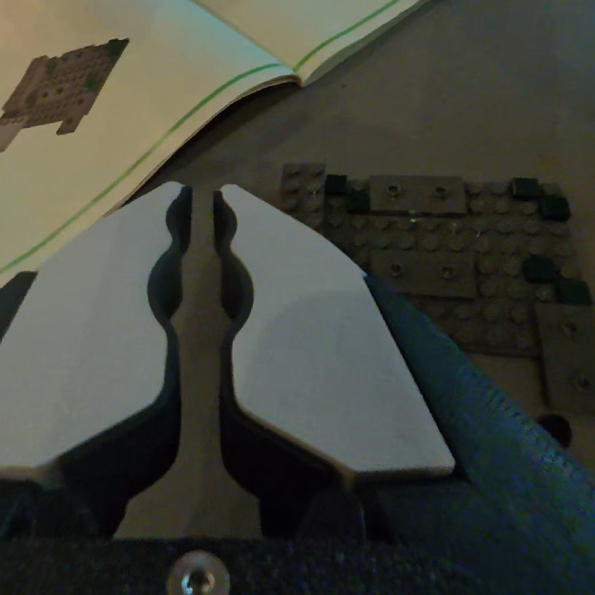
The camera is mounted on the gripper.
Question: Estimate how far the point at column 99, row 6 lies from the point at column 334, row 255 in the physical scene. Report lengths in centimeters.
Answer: 21.0 centimetres

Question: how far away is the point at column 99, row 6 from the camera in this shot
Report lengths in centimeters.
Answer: 22.7 centimetres

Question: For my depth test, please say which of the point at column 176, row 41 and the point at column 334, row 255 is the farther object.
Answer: the point at column 176, row 41

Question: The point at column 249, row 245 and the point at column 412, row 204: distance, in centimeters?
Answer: 10.6 centimetres

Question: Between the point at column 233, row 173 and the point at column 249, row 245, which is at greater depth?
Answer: the point at column 233, row 173

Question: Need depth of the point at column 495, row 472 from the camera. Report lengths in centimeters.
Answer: 7.2 centimetres

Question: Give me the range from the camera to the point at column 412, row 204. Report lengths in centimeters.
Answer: 19.4 centimetres

